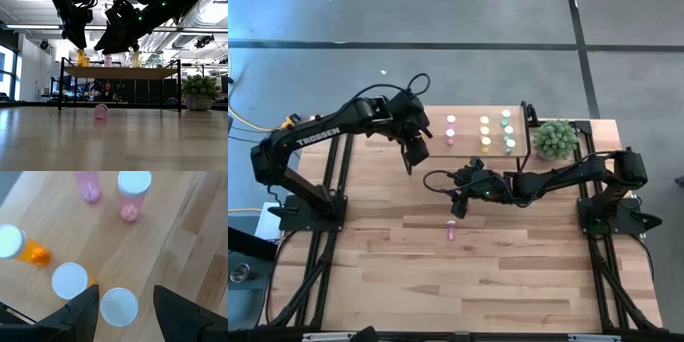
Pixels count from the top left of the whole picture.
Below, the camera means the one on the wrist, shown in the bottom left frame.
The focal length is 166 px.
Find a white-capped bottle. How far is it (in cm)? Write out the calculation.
Location: (118, 306)
Edge pixels: (119, 287), (119, 326)
Span in pixels = 326 - 287 = 39 px
Physical span ≈ 2.6 cm
Depth = focal length · physical span / span in pixels = 166 · 2.6 / 39 = 11.1 cm
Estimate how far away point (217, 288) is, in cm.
31.4
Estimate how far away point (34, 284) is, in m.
0.182
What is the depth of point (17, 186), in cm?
20.4
